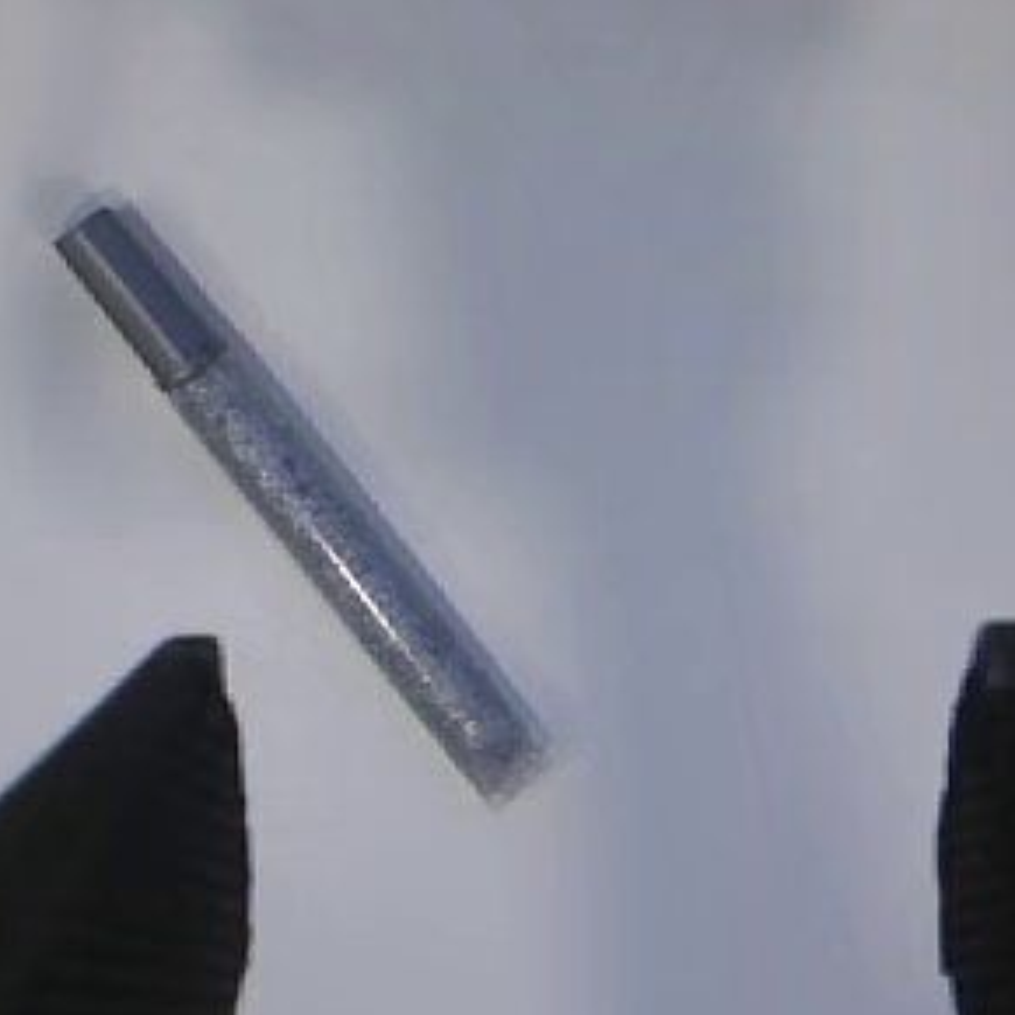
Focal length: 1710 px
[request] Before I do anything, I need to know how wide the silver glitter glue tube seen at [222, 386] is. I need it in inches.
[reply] 0.7 inches.
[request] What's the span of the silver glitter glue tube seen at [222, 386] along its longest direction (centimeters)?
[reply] 13.0 centimeters.
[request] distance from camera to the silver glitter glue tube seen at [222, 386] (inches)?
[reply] 11.8 inches.
